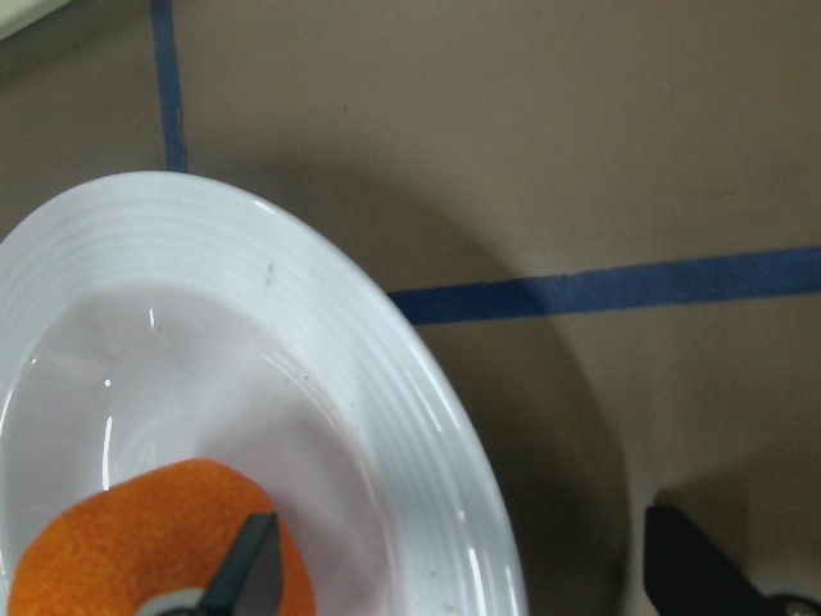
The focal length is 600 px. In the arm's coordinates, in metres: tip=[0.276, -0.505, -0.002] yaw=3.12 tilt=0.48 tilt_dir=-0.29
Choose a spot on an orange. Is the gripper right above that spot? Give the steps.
Orange: pixel (155, 535)
Going straight down, the gripper lands at: (457, 522)
Offset right in the image ~ -0.052 m
Offset up in the image ~ 0.007 m (measured parallel to the ground, though from here the point appears below the landing spot)
Image right, in the arm's axes = (cos(yaw), sin(yaw)) = (cos(3.12), sin(3.12)) = (-1.000, 0.022)
Image up, in the arm's axes = (-sin(yaw), cos(yaw)) = (-0.022, -1.000)
Move = offset right * image right + offset up * image up = -0.052 * (-1.000, 0.022) + 0.007 * (-0.022, -1.000) = (0.052, -0.008) m
Target = tip + move = (0.276, -0.505) + (0.052, -0.008) = (0.328, -0.513) m
Length of the move = sqrt(0.052**2 + (-0.008)**2) = 0.053 m
Lined up (within 0.02 m)? 0.053 >= 0.02, so no
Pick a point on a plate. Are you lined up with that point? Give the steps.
Plate: pixel (181, 321)
Going straight down, the gripper lands at: (457, 522)
Offset right in the image ~ -0.078 m
Offset up in the image ~ 0.055 m
Image right, in the arm's axes = (cos(yaw), sin(yaw)) = (cos(3.12), sin(3.12)) = (-1.000, 0.022)
Image up, in the arm's axes = (-sin(yaw), cos(yaw)) = (-0.022, -1.000)
Move = offset right * image right + offset up * image up = -0.078 * (-1.000, 0.022) + 0.055 * (-0.022, -1.000) = (0.077, -0.057) m
Target = tip + move = (0.276, -0.505) + (0.077, -0.057) = (0.353, -0.562) m
Length of the move = sqrt(0.077**2 + (-0.057)**2) = 0.096 m
Lined up (within 0.02 m)? 0.096 >= 0.02, so no
